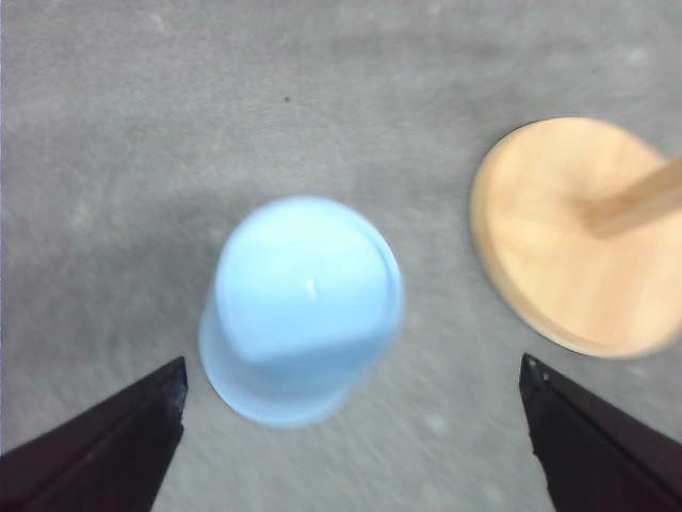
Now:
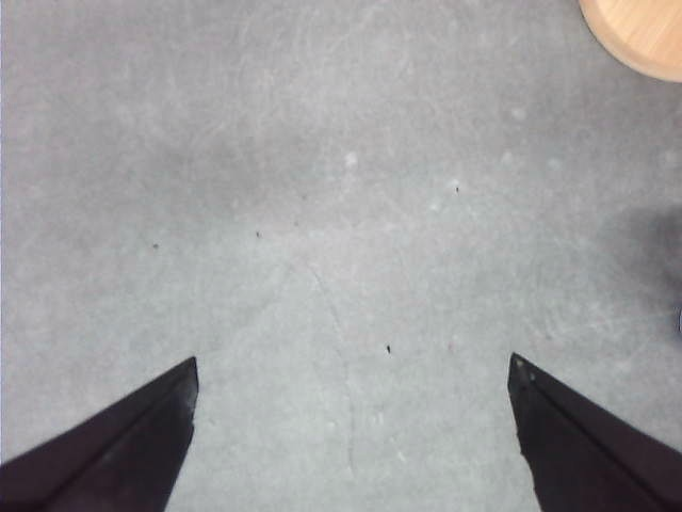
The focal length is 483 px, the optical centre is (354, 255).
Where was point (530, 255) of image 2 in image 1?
out of view
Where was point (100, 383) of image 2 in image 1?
out of view
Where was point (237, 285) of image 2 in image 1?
out of view
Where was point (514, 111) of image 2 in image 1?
[427, 416]
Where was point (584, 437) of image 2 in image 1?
on the gripper
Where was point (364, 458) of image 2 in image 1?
out of view
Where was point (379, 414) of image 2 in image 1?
out of view
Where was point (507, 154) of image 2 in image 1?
[426, 482]
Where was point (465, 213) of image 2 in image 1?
out of view
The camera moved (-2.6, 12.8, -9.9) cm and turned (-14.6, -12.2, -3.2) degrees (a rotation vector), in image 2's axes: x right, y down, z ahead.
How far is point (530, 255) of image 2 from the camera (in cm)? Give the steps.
Match in image 1: out of view, so can't triangulate
Depth ≈ 35.0 cm
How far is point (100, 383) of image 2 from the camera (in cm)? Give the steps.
Match in image 1: out of view, so can't triangulate
Depth ≈ 34.5 cm
